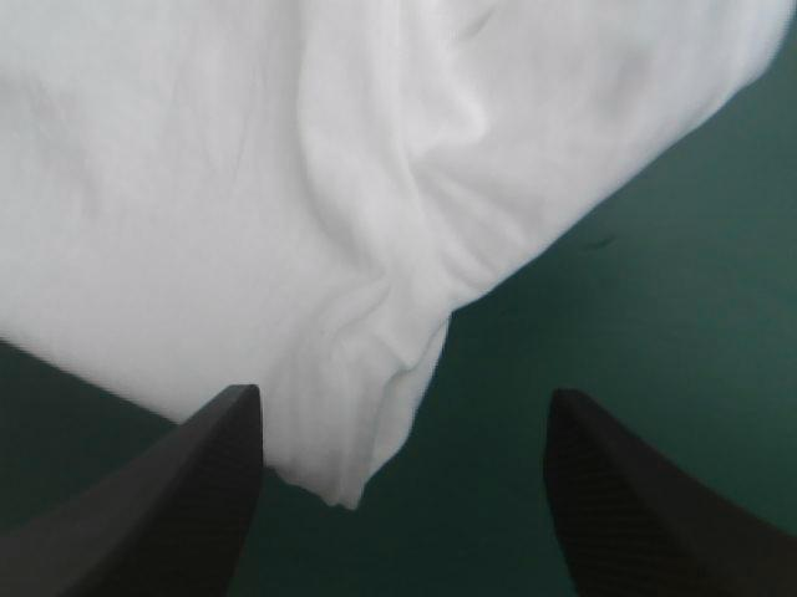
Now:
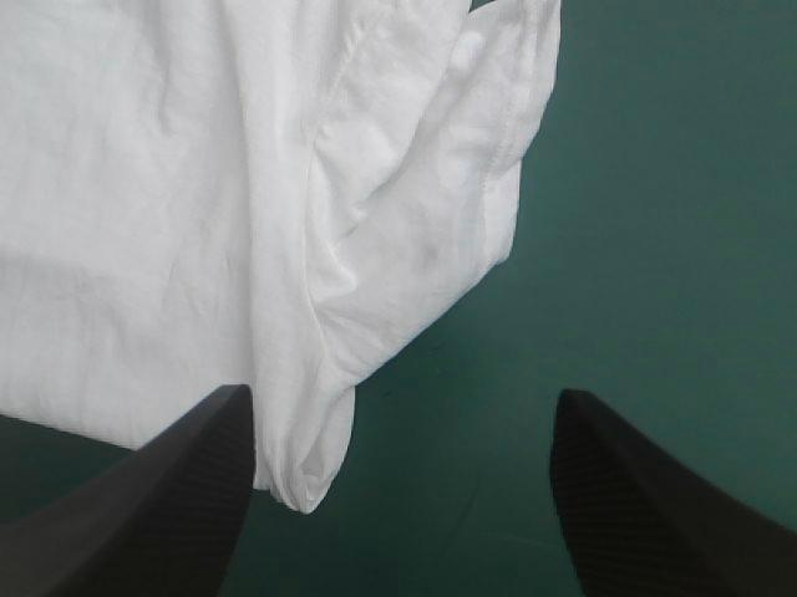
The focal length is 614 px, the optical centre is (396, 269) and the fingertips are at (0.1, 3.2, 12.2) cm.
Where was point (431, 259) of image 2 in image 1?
[634, 75]
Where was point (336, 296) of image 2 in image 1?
[450, 146]
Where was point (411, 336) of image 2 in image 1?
[572, 222]
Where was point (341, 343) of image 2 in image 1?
[454, 231]
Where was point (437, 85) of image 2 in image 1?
out of view
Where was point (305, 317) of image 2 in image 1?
[395, 180]
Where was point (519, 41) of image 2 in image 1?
out of view
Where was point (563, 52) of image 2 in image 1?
out of view
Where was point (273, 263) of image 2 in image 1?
[346, 73]
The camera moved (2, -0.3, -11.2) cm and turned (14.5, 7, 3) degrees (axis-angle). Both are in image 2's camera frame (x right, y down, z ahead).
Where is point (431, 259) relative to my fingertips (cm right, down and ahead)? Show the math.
Same point in image 1: (634, 75)
Lens distortion: small
With the camera's turn undone = (634, 75) rotated by (-14.5, -7, -3) degrees = (537, 231)
Parallax in x = 537 − 431 = 106 px
Pixels from centre = 537 − 396 = 141 px
Depth = (focal length × move right − pixels from centre × move ahead) / parallax = (614 × 2 − 141 × (-11.2)) / 106 = (1228 − (-1579.2)) / 106 = 2807.2 / 106 = 26.5 cm
Right of the camera = (x − centre x) × depth / focal length = (431 − 396) × 26.5 / 614 = 1.5 cm
Down from the camera = (y − centre y) × depth / focal length = (259 − 269) × 26.5 / 614 = -0.4 cm
From the fingertips = (right, down, depth) − fingertips = (1.5, -0.4, 26.5) − (0.1, 3.2, 12.2) = (1.4, -3.6, 14.3) cm
Is that point where the fingertips would close? no
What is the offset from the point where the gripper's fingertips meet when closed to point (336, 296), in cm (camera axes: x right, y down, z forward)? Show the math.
Same point in image 1: (450, 146)
Lens distortion: small
With the camera's turn undone = (450, 146) rotated by (-14.5, -7, -3) degrees = (372, 303)
Parallax in x = 372 − 336 = 36 px
Pixels from centre = 372 − 396 = -24 px
Depth = (focal length × move right − pixels from centre × move ahead) / parallax = (614 × 2 − (-24) × (-11.2)) / 36 = (1228 − 268.8) / 36 = 959.2 / 36 = 26.6 cm
Right of the camera = (x − centre x) × depth / focal length = (336 − 396) × 26.6 / 614 = -2.6 cm
Down from the camera = (y − centre y) × depth / focal length = (296 − 269) × 26.6 / 614 = 1.2 cm
From the fingertips = (right, down, depth) − fingertips = (-2.6, 1.2, 26.6) − (0.1, 3.2, 12.2) = (-2.7, -2.0, 14.4) cm
Is that point where the fingertips would close? no
